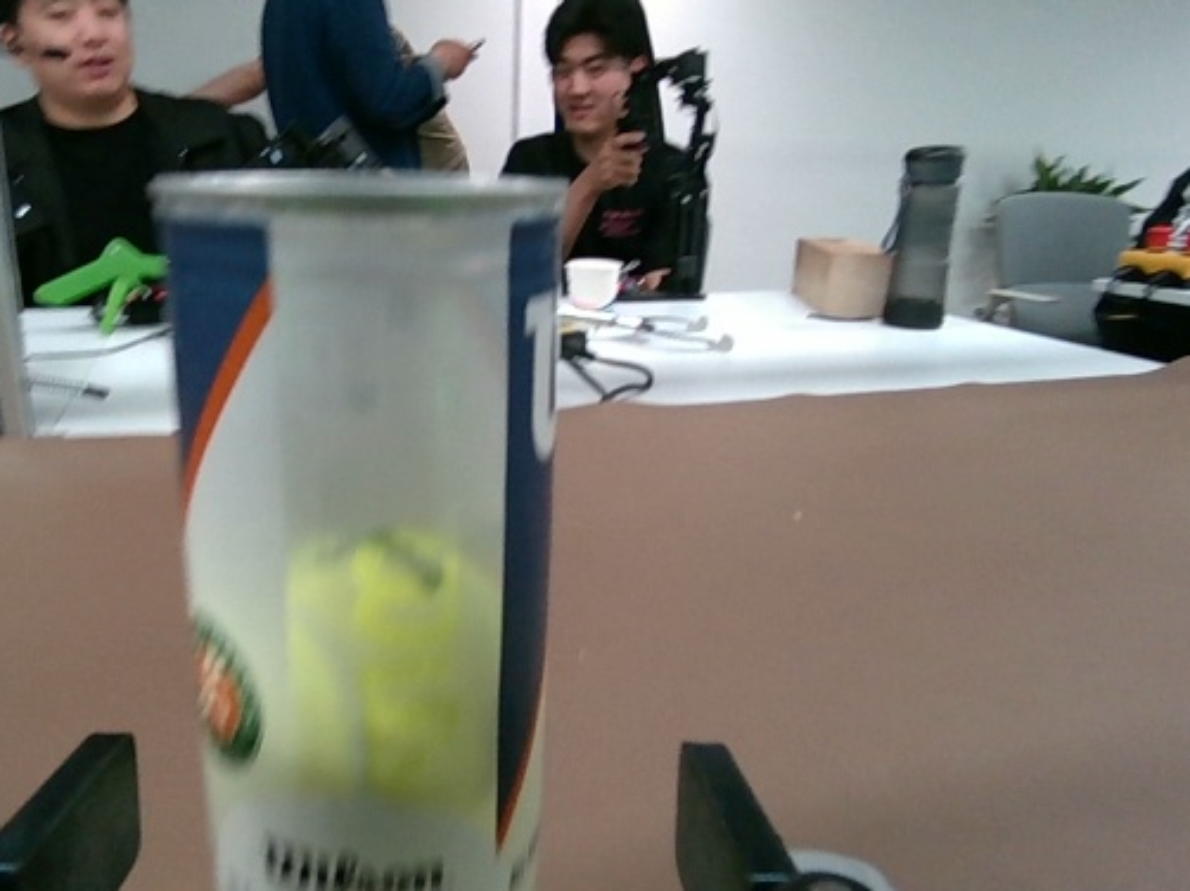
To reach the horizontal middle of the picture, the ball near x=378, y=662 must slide right.
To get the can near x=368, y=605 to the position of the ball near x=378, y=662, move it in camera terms 0.1 inches to the right, 0.4 inches down and 0.1 inches forward.
